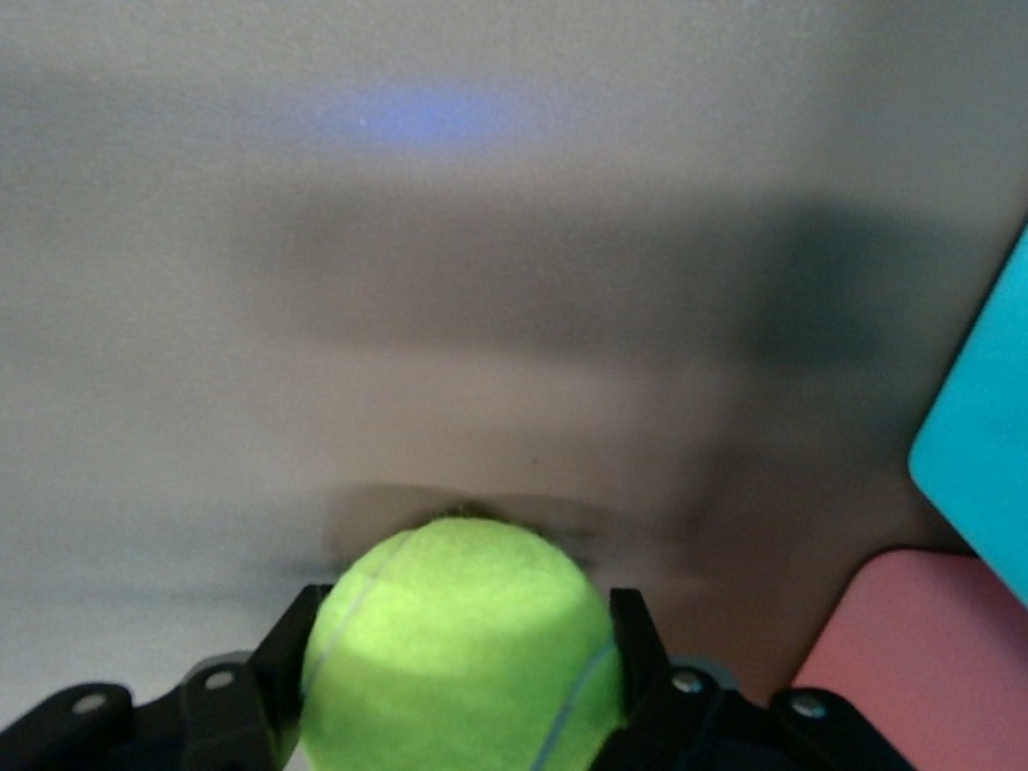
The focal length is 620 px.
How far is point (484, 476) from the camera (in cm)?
14.0
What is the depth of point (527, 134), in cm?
11.0
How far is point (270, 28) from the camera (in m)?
0.10
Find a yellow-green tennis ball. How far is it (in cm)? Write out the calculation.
Location: (461, 651)
Edges: (309, 644), (614, 644)
Apparent size = 614 - 309 = 305 px
Real size ~ 6.2 cm
Distance from the camera = focal length * real size / apparent size = 620 * 6.2 / 305 = 12.6 cm
